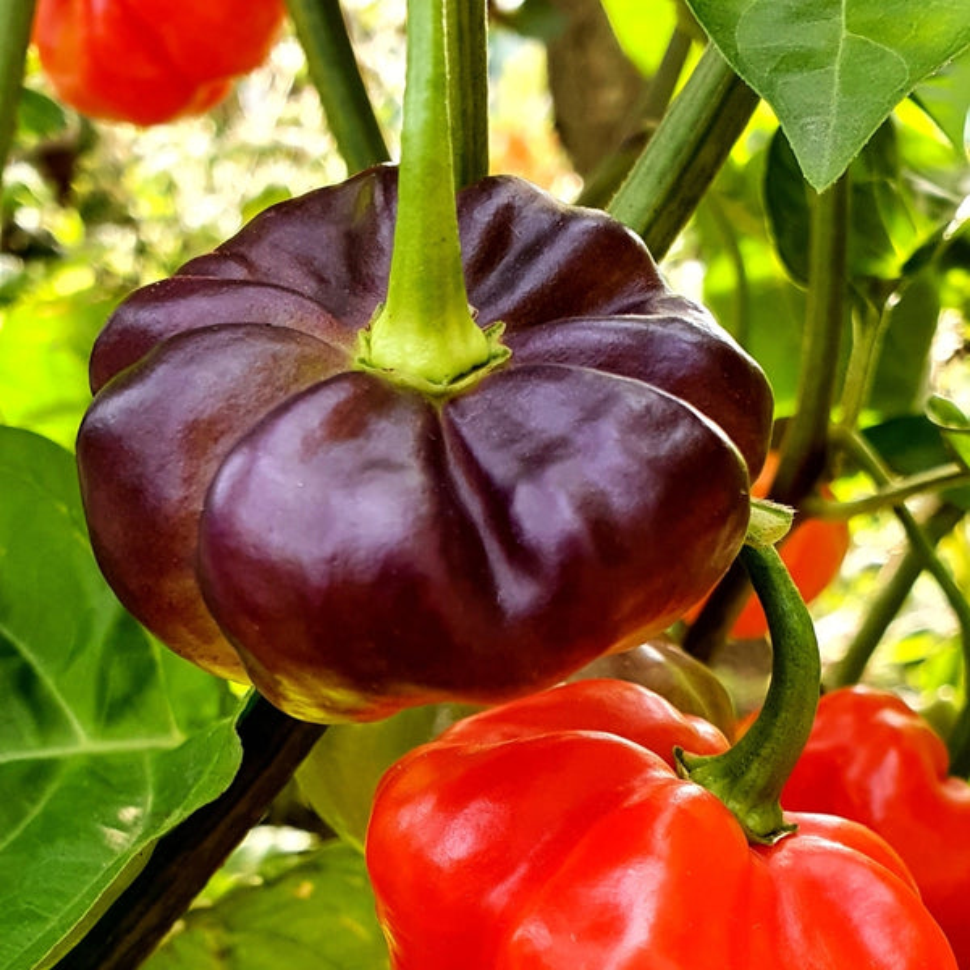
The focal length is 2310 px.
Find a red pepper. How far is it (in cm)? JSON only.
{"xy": [619, 856], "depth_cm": 18.5}
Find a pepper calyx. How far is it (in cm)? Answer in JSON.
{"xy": [434, 366], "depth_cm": 17.4}
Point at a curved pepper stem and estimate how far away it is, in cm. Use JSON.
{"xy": [778, 713], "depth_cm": 19.3}
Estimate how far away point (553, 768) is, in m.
0.191
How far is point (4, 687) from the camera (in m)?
0.212
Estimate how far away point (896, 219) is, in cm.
27.2
